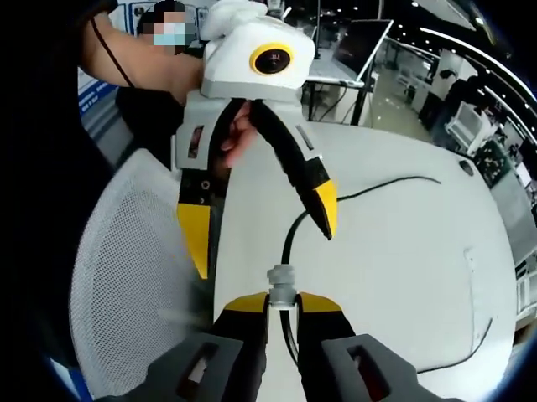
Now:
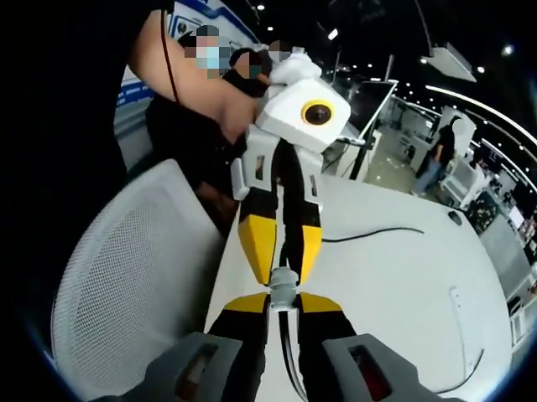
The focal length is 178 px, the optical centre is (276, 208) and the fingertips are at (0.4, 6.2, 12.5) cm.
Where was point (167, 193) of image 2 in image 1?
[146, 184]
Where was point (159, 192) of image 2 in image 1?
[138, 184]
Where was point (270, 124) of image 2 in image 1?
[214, 85]
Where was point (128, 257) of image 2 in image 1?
[127, 253]
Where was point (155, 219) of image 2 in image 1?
[142, 211]
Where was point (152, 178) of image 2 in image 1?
[128, 173]
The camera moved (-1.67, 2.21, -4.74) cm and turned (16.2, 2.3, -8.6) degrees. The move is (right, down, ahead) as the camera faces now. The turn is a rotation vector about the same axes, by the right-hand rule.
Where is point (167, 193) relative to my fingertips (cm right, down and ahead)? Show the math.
Match in image 1: (146, 184)
Lens distortion: too large to triangulate
Depth by eye ~ 26.2 cm
Right of the camera ~ -18.7 cm
Down from the camera ~ -2.5 cm
From the fingertips = (right, down, depth) - fingertips = (-18.7, -2.5, 26.2) - (0.4, 6.2, 12.5) = (-19.1, -8.7, 13.7) cm
Would closing now pinch that exact spot? no
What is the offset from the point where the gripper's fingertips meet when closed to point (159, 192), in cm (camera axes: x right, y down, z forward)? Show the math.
Match in image 1: (138, 184)
Lens distortion: too large to triangulate
Depth by eye ~ 24.8 cm
Right of the camera ~ -19.4 cm
Down from the camera ~ -2.7 cm
From the fingertips = (right, down, depth) - fingertips = (-19.4, -2.7, 24.8) - (0.4, 6.2, 12.5) = (-19.8, -8.9, 12.3) cm
Would closing now pinch that exact spot? no
